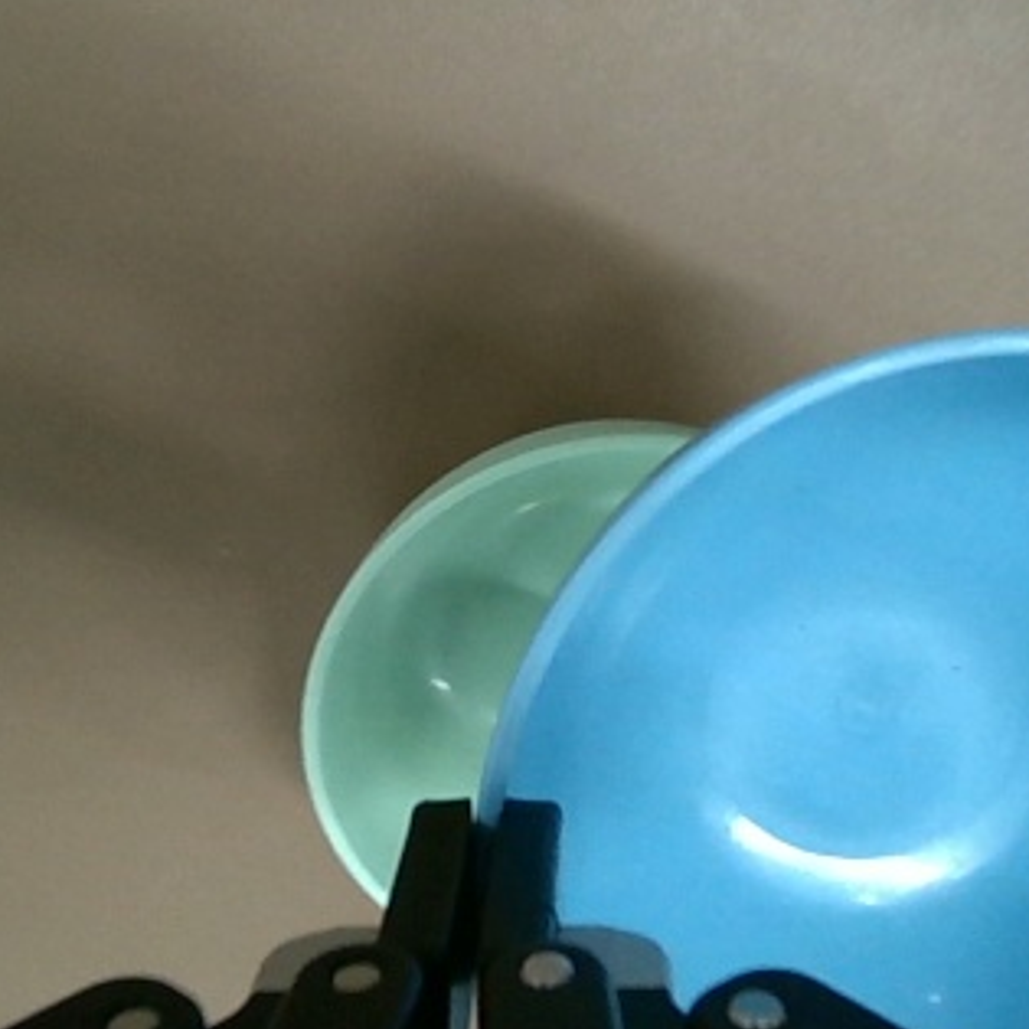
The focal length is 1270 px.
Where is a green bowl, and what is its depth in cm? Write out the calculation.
Pixel: (436, 619)
Opposite edges: (326, 826), (572, 425)
Span in the image = sqrt((572 - 326)**2 + (826 - 425)**2) = 470 px
Actual span ~ 9.2 cm
Distance = focal length * actual span / span in the image = 1270 * 9.2 / 470 = 24.9 cm
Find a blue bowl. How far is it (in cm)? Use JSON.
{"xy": [1017, 690], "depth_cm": 19.4}
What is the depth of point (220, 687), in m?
0.32
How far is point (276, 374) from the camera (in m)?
0.29
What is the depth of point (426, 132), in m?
0.28
